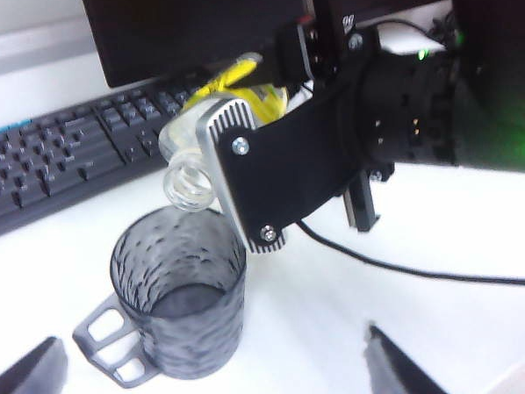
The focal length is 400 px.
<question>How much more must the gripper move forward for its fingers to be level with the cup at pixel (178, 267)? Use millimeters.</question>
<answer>~169 mm</answer>
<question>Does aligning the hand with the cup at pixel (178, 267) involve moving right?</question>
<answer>nope</answer>
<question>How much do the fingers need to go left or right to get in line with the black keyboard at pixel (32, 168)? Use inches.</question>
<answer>8.0 in left</answer>
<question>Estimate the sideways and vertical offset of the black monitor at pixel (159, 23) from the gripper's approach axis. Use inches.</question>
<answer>3.0 in left and 1.3 in up</answer>
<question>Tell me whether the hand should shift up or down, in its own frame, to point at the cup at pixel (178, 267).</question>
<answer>down</answer>
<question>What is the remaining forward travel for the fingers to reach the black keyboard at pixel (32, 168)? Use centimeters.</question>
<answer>~27.5 cm</answer>
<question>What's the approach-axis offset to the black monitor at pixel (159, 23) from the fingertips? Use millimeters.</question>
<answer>~319 mm</answer>
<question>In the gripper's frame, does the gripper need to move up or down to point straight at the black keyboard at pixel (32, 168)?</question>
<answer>down</answer>
